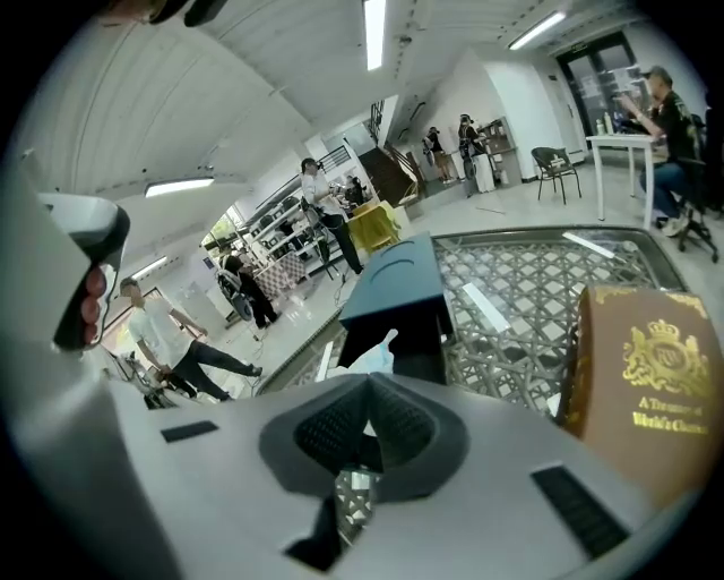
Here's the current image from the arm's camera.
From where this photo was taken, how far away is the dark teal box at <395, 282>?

~24.8 cm

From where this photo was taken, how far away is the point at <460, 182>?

~311.0 cm

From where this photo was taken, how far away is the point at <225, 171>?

~243.8 cm

